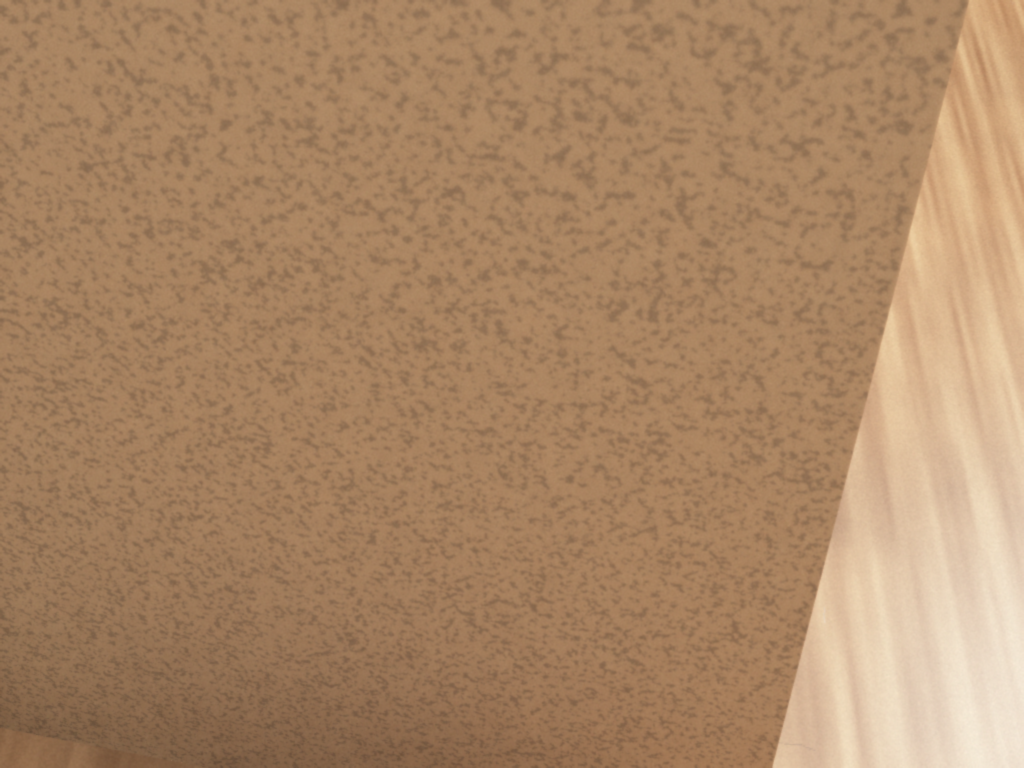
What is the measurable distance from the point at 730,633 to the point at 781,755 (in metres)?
0.095

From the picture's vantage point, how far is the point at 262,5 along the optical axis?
0.166 m

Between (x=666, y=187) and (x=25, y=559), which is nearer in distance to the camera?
(x=666, y=187)

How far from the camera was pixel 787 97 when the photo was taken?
16.1 centimetres

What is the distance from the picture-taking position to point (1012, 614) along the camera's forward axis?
34.8cm

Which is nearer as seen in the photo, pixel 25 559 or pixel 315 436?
pixel 315 436

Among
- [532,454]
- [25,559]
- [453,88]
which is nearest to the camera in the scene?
[453,88]

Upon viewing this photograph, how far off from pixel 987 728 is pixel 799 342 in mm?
176

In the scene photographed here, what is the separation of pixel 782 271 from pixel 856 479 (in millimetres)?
206

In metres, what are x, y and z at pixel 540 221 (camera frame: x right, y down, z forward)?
(0.004, -0.020, 0.182)

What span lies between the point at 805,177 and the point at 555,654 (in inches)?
4.63

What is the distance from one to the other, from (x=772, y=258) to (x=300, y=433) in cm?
8.2

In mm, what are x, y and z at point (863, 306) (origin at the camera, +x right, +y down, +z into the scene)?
(43, -10, 182)

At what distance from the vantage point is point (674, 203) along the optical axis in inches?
6.92

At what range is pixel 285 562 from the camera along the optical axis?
0.835 ft

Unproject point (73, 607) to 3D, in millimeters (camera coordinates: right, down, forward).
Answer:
(-84, 43, 282)

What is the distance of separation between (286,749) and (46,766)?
0.191ft

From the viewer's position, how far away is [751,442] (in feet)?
0.674

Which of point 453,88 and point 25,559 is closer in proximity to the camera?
point 453,88

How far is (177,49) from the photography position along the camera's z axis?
0.174 metres

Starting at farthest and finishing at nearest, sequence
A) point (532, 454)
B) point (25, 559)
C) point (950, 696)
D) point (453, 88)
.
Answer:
point (950, 696)
point (25, 559)
point (532, 454)
point (453, 88)

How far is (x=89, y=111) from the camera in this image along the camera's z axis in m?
0.184

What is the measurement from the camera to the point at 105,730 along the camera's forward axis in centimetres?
32.2
